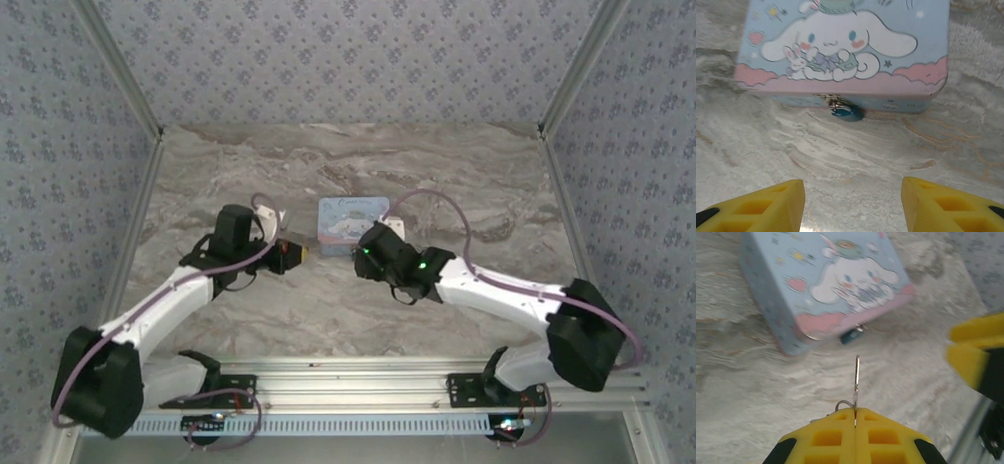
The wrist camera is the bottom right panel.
estimated depth of the spot at <994, 288> (centimeters):
58.1
measured depth of the spot at <843, 369> (centimeters):
24.6
sensor-to-spot at <949, 272> distance (centimeters):
51.5
distance from the spot at <994, 288> to the spot at <732, 330> (centimeters):
71.1
distance from camera to the spot at <894, 263> (centimeters):
24.1
direct distance the spot at <949, 272>–the spot at <730, 286> (centimeters):
53.1
